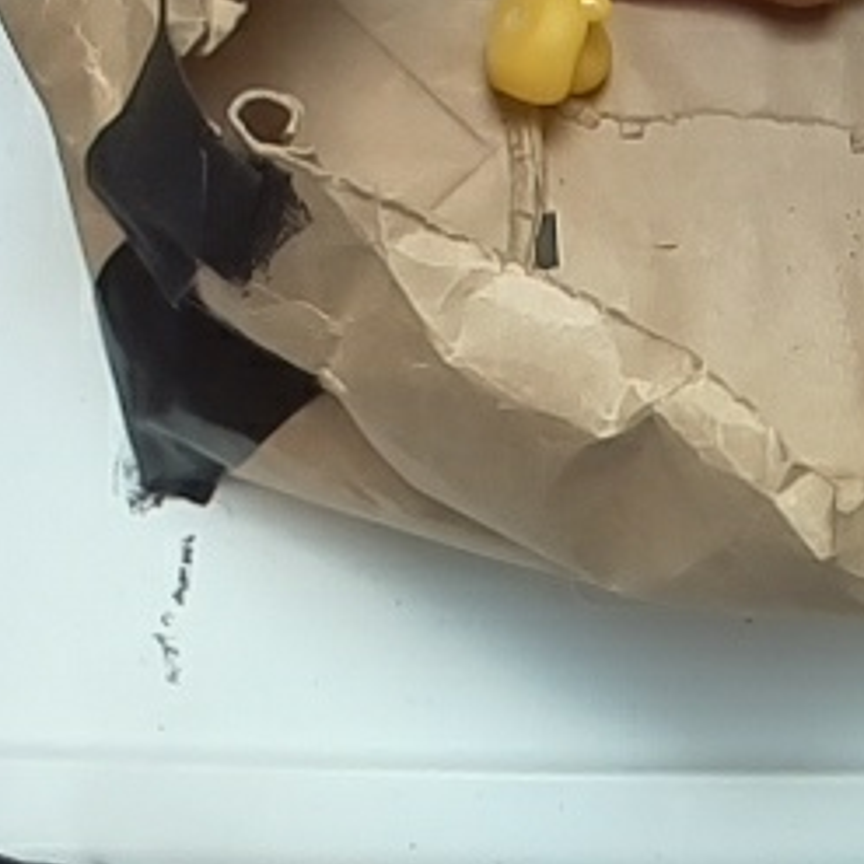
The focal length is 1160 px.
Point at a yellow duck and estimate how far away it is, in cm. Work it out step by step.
Pixel: (547, 36)
Edges: (487, 34), (606, 34)
Span in the image = 606 - 487 = 119 px
True span: about 2.8 cm
Distance from the camera = focal length * true span / span in the image = 1160 * 2.8 / 119 = 27.3 cm
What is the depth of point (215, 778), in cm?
27.3
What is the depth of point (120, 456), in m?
0.279
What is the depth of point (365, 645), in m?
0.274
